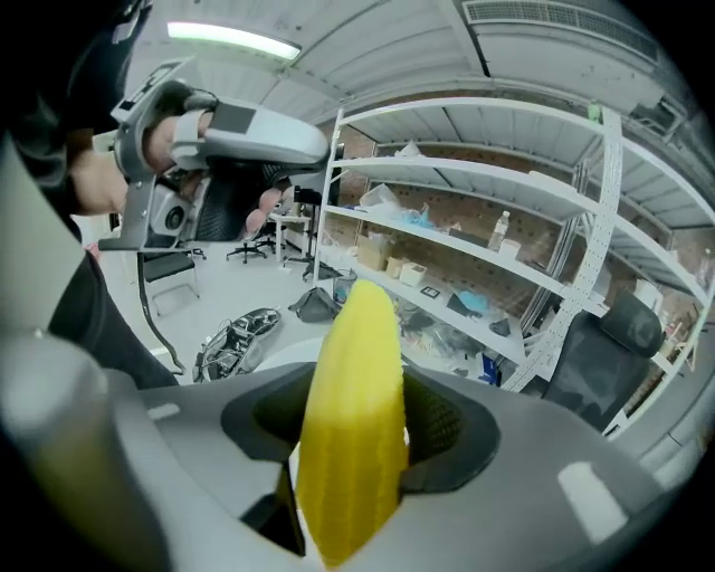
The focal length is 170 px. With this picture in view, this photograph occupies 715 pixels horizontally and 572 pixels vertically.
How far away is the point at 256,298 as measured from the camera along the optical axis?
5.478 feet

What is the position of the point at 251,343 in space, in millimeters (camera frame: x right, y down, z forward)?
(-757, 427, 1033)

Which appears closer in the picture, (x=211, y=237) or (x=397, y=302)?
(x=211, y=237)

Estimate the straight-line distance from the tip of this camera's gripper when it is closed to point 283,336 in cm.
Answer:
141.6

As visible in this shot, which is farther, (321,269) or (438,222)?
(321,269)

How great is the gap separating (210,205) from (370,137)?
2.044 metres

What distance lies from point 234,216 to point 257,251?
10.160ft

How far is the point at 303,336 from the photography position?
135.7 cm

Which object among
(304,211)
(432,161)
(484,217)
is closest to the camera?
(432,161)

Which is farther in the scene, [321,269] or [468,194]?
[321,269]

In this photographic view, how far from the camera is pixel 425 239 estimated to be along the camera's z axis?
1.555 meters

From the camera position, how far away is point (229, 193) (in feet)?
0.307

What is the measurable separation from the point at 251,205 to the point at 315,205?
2.188 meters

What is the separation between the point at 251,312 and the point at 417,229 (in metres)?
1.429

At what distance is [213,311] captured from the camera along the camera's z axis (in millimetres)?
1333

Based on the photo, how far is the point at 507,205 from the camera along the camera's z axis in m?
0.951

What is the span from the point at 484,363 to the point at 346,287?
1281mm

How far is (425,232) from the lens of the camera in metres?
0.927

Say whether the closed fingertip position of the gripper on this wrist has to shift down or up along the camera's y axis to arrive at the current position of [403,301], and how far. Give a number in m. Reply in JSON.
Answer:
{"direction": "down", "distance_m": 0.130}

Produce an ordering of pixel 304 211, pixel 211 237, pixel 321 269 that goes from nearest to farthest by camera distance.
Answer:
1. pixel 211 237
2. pixel 321 269
3. pixel 304 211

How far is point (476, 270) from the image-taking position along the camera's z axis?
126.1 cm

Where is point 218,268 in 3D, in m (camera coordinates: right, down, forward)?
(-2.035, -0.207, 2.013)

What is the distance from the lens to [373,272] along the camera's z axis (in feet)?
4.260

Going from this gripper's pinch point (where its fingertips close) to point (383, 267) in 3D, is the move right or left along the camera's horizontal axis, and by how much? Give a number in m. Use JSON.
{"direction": "right", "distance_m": 0.203}

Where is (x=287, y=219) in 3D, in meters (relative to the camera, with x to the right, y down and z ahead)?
(-1.114, -0.987, 2.411)

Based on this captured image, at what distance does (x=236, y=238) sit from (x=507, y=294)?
162.5 cm

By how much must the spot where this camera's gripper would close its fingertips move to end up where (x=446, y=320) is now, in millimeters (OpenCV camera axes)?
(519, 166, 811)
